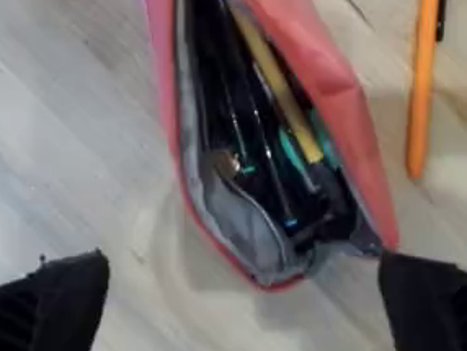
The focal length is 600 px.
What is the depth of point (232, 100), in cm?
34.4
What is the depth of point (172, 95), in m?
0.30
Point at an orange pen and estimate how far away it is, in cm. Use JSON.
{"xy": [418, 133], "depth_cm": 36.2}
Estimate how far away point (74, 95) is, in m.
0.38
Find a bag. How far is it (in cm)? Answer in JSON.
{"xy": [262, 98], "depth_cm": 34.2}
